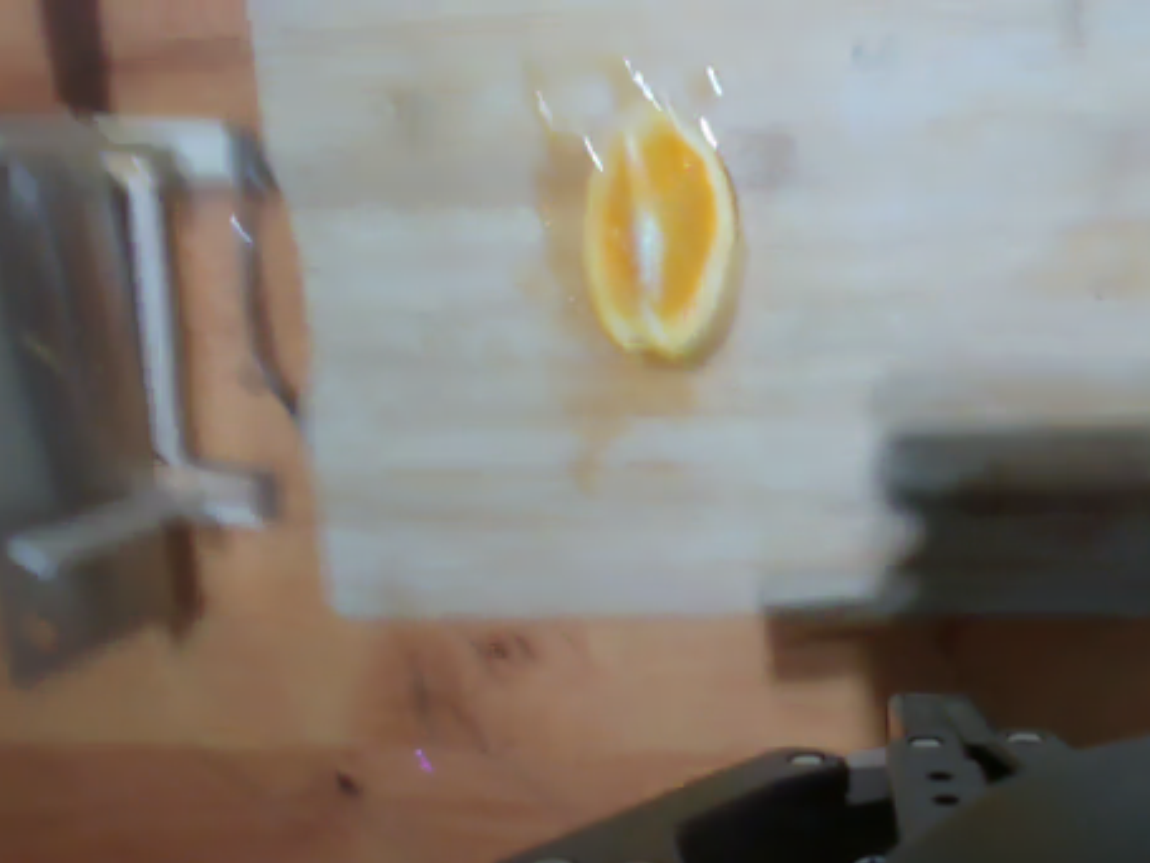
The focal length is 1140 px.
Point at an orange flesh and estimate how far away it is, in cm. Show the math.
Location: (669, 193)
Opposite edges: (607, 218), (715, 229)
Size in pixels = sqrt((715 - 607)^2 + (229 - 218)^2) = 109 px
Physical size: about 3.6 cm
Distance from the camera = focal length * physical size / size in pixels = 1140 * 3.6 / 109 = 37.7 cm
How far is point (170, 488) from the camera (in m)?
0.439
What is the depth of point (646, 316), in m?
0.371
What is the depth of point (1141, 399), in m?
0.395
